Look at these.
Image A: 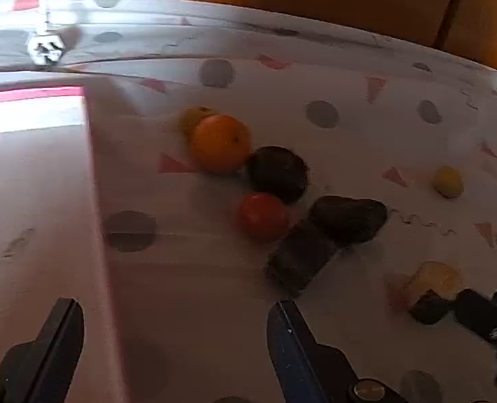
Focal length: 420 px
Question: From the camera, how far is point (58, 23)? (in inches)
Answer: 15.7 inches.

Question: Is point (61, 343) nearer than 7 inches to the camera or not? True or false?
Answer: True.

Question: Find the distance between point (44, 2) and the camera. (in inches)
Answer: 12.2 inches.

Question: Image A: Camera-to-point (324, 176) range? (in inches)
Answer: 12.3 inches.

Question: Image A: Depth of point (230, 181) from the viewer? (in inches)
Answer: 11.0 inches.

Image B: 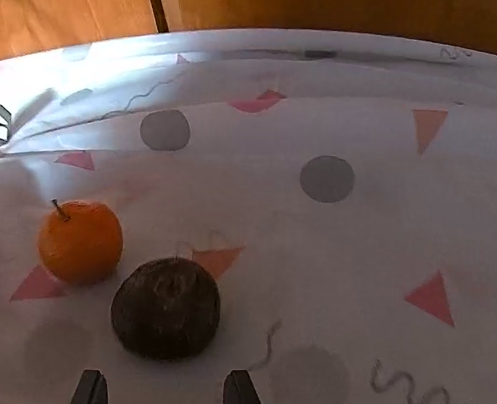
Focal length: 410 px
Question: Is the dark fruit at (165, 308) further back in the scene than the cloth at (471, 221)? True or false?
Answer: False.

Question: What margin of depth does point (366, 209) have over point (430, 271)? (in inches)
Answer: 1.2 inches.

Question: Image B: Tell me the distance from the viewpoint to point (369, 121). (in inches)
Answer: 9.3 inches.

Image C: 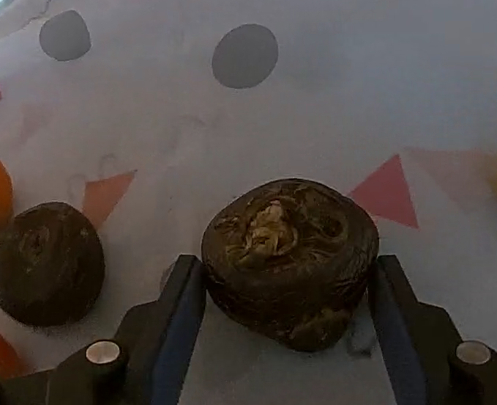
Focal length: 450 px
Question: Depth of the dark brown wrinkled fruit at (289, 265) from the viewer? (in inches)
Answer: 4.3 inches.

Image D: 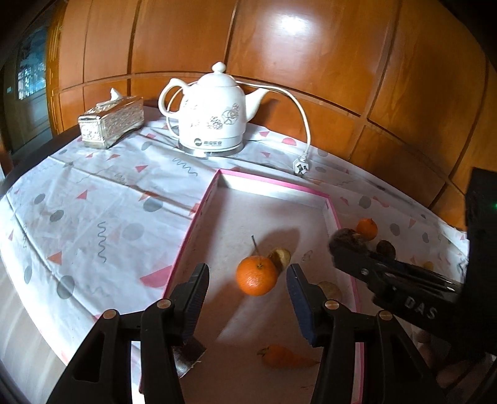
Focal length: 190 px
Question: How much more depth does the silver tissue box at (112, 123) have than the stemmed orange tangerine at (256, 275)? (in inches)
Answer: 6.7 inches.

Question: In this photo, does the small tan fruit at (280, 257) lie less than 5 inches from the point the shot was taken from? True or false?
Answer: False.

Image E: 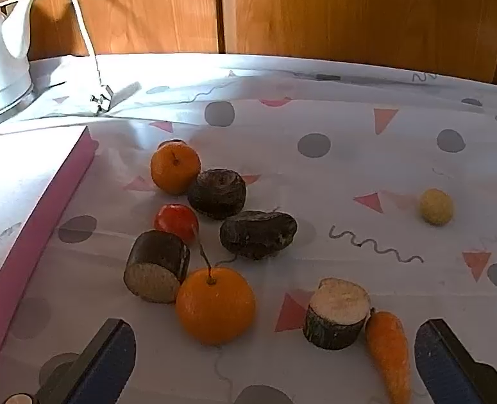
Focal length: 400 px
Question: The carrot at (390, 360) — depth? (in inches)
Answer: 7.0 inches.

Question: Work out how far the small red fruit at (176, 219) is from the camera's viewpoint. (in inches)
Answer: 10.1 inches.

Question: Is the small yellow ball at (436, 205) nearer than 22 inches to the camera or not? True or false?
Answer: True.

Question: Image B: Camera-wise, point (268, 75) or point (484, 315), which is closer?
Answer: Point (484, 315).

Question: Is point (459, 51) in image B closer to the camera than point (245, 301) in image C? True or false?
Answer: False.

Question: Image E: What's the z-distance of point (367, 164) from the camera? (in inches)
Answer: 13.4 inches.

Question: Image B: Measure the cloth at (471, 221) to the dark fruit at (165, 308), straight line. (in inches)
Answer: 6.7 inches.

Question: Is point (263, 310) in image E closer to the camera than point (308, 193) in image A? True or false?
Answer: True.

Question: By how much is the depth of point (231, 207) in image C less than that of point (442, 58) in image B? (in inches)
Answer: 8.0 inches.

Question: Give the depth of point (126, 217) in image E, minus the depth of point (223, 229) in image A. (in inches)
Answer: 1.5 inches.

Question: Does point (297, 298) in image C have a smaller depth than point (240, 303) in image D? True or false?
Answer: True.

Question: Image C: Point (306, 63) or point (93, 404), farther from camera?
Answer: Point (306, 63).

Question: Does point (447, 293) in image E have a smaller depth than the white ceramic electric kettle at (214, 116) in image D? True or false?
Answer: True.

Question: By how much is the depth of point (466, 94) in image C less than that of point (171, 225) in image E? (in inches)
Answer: 3.9 inches.

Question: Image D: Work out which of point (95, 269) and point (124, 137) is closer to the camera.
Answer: Point (95, 269).

